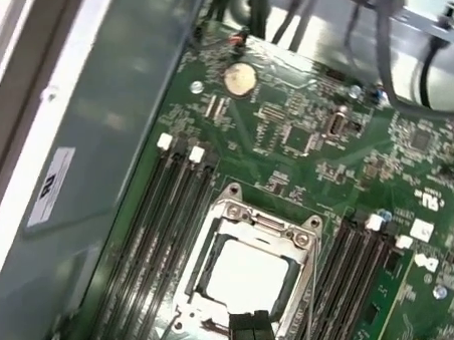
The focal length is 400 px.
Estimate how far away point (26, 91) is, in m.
0.10
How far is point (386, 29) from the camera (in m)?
0.19
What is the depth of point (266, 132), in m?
0.26
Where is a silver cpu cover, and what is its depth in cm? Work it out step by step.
Position in the image: (251, 262)
Opposite edges: (195, 244), (306, 288)
Size in the image = sqrt((306 - 195)^2 + (288 - 244)^2) = 119 px
Physical size ≈ 7.6 cm
Distance from the camera = focal length * physical size / size in the image = 400 * 7.6 / 119 = 25.5 cm
